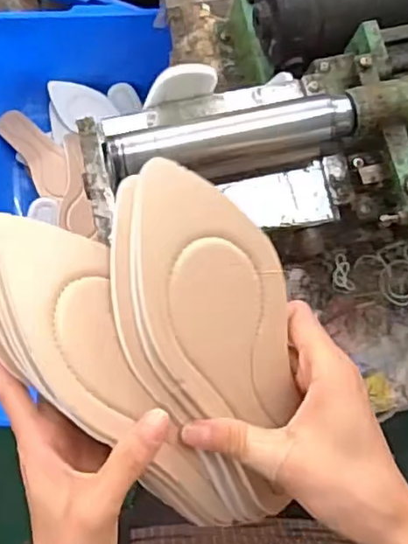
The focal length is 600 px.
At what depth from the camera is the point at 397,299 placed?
67.8cm

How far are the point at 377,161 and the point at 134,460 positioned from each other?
11.58 inches

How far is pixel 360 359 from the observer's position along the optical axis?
69.5cm

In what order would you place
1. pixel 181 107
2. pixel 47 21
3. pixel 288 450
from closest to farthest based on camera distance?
pixel 288 450 < pixel 181 107 < pixel 47 21

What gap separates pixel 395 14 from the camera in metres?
0.541

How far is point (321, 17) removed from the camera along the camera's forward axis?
528mm

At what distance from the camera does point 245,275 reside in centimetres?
31.3

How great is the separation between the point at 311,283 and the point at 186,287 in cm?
40.6

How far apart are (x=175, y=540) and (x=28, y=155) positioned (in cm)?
62.6

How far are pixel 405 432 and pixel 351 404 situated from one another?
1.155m

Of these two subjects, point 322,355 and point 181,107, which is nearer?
point 322,355

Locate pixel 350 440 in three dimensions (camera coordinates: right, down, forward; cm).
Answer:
(7.0, 8.1, 30.4)

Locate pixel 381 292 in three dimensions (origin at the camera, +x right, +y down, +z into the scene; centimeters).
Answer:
(19.5, 2.1, 68.7)

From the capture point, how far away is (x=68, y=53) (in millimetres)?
923

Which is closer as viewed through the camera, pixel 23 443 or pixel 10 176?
pixel 23 443

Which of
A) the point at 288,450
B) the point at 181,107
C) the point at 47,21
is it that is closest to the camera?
the point at 288,450

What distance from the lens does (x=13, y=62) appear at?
2.942 feet

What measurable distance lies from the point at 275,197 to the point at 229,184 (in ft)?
0.124

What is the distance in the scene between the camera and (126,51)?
93.6cm

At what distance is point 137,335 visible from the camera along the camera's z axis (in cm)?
30.6

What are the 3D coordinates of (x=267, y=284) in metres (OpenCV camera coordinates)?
(0.033, 0.006, 0.321)
